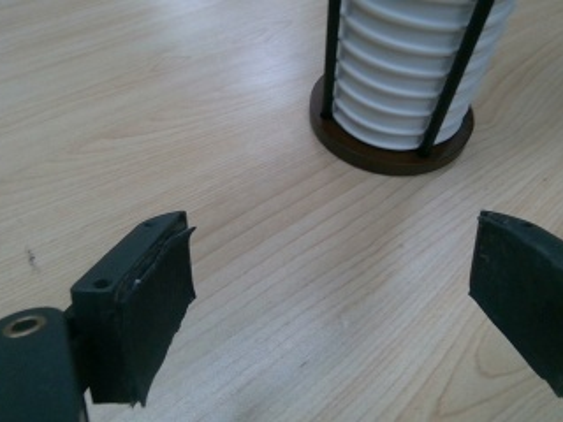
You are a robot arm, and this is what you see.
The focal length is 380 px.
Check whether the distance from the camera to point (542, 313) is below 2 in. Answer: No.
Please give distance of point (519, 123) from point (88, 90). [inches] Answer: 12.0 in or so.
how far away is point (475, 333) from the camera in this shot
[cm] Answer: 17.4 cm, roughly.
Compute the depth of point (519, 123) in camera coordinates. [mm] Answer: 258 mm, roughly.
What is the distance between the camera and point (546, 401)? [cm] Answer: About 15.6 cm from the camera.
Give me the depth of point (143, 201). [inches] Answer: I'd estimate 8.6 in.
